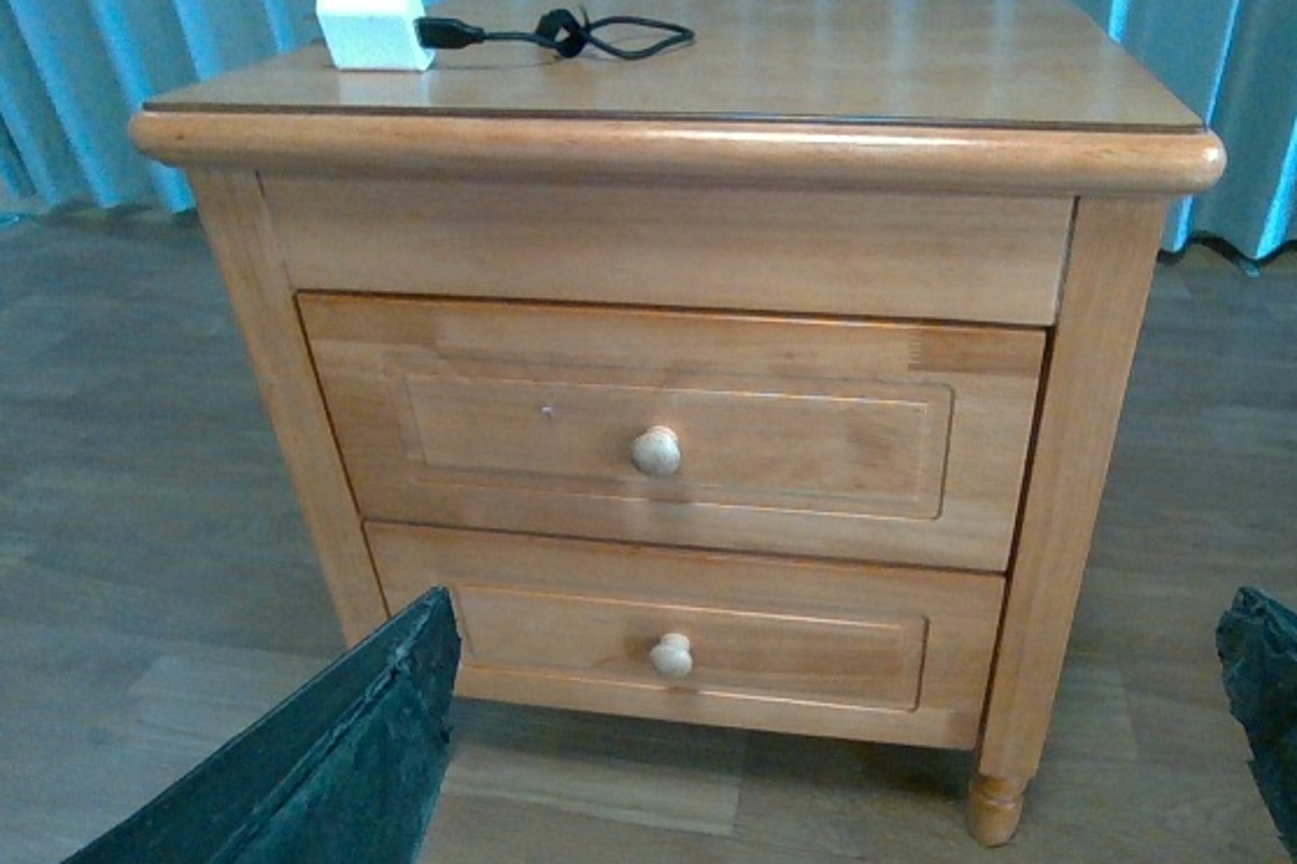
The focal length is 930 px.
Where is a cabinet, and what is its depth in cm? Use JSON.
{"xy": [1060, 418], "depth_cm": 44.4}
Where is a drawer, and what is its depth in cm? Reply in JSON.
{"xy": [515, 427], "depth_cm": 49.7}
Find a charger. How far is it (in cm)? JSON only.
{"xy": [376, 29], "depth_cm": 46.0}
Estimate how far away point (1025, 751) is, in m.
0.573
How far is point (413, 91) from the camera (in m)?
0.439
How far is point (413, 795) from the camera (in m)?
0.088
